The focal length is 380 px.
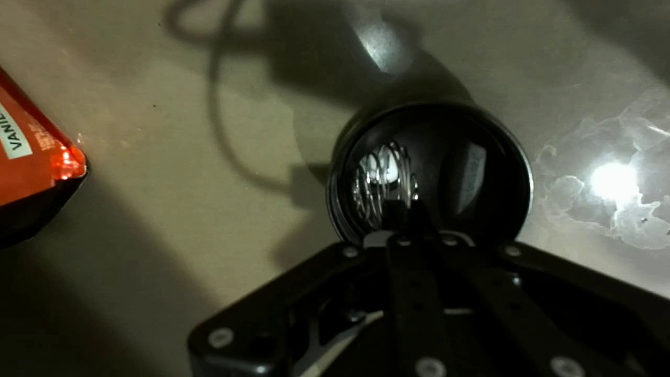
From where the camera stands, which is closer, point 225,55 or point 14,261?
point 225,55

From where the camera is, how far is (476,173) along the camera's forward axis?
18.6 centimetres

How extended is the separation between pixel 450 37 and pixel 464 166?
0.066 m

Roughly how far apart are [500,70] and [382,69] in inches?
2.35

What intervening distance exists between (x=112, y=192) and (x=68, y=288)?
0.397ft

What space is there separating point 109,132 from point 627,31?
0.302m

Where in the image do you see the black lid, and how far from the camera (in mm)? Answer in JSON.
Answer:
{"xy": [440, 130], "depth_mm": 184}

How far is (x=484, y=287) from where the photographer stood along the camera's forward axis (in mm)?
96

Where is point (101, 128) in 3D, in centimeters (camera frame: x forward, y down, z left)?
(25.9, -4.1, 15.9)

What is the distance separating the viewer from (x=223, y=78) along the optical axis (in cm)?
22.7

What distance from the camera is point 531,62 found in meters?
0.192

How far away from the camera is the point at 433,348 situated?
0.073 meters

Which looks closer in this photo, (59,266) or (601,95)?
(601,95)

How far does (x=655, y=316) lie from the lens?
9.2 cm

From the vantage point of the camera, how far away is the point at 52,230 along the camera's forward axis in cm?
30.8

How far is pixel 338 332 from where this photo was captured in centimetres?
11.8

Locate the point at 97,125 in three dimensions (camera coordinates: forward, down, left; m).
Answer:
(0.258, -0.043, 0.161)

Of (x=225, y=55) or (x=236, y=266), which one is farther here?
(x=236, y=266)
